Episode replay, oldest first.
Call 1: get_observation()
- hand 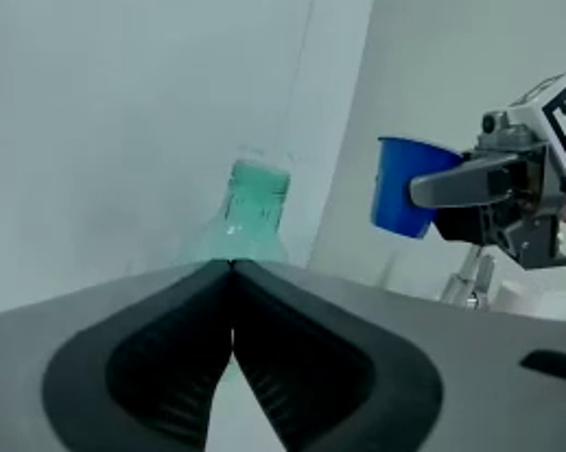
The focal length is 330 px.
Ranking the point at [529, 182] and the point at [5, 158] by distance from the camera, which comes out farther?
point at [5, 158]
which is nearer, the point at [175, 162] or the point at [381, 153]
point at [381, 153]
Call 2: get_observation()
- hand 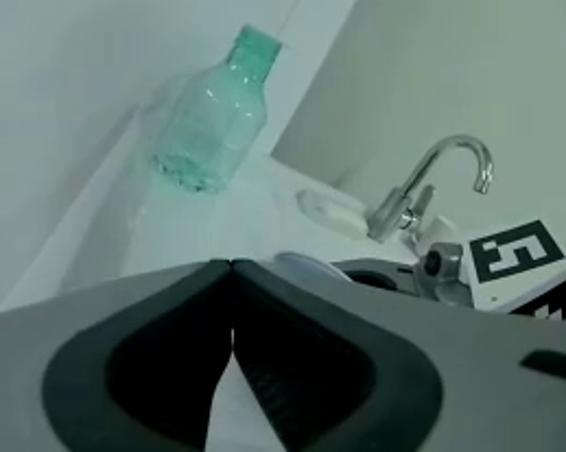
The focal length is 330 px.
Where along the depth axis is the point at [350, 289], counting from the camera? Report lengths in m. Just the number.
0.097
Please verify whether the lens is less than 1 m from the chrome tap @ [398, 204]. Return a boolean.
true
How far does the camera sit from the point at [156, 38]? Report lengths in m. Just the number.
0.461
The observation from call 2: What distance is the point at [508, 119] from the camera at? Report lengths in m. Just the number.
0.875
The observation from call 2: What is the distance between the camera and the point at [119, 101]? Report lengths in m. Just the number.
0.505
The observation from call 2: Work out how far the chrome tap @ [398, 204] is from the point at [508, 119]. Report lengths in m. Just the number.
0.558
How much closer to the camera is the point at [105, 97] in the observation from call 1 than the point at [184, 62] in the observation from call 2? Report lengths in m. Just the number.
0.099
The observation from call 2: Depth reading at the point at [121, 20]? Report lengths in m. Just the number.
0.432
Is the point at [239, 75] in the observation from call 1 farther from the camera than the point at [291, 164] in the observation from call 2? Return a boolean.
false
